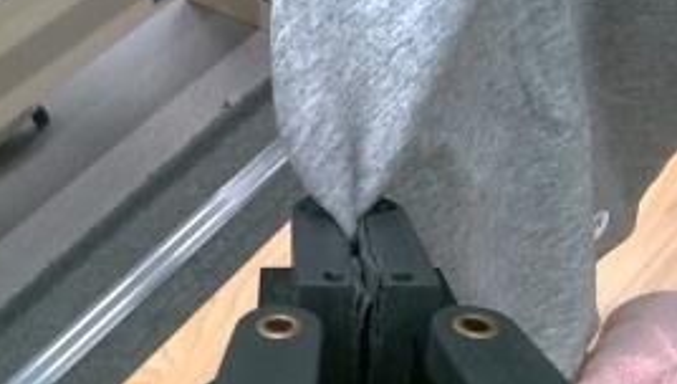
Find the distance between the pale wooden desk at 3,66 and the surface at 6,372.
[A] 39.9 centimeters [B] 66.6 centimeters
[B] 66.6 centimeters
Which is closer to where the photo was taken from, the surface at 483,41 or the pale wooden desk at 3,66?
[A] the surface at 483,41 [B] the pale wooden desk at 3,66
[A] the surface at 483,41
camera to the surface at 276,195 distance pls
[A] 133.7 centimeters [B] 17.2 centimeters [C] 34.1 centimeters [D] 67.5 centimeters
[A] 133.7 centimeters
